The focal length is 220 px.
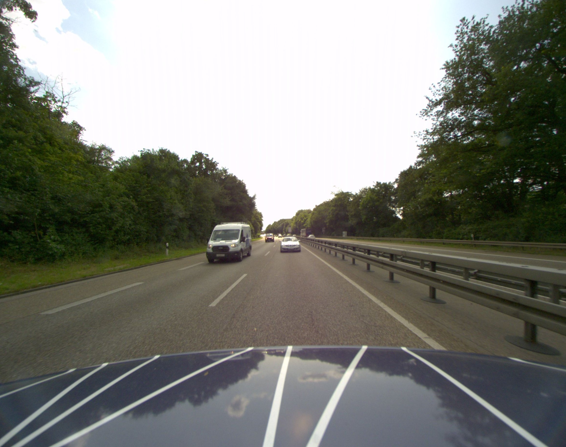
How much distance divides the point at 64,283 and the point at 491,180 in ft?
97.1

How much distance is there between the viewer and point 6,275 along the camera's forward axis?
8.94 meters

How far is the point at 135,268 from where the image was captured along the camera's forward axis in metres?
12.3

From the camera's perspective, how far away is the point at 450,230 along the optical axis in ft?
85.3

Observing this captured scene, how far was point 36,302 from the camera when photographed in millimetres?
6429

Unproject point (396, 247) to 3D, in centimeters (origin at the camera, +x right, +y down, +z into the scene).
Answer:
(1419, 296, 2675)

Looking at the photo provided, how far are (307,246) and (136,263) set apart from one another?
65.3 ft

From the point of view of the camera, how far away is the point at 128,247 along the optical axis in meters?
16.8

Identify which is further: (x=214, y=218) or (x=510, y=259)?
(x=214, y=218)

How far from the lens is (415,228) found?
108 feet

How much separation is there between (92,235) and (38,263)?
3.11 metres

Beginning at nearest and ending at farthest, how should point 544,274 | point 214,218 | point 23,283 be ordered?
point 23,283, point 544,274, point 214,218

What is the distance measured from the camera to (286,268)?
36.3 ft

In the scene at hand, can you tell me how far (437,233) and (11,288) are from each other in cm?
3549

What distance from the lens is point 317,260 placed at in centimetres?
1400

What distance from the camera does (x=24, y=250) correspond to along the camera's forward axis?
10.4m

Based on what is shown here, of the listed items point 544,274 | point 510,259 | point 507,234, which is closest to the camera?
point 544,274

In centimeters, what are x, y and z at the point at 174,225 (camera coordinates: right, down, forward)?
(-1136, 26, 2391)

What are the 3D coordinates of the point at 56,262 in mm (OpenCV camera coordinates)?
(-11051, 1959, 11164)

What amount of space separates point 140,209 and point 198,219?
32.5 feet

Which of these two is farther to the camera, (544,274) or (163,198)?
(163,198)

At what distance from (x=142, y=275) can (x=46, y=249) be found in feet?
15.1

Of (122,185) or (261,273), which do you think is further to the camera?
(122,185)
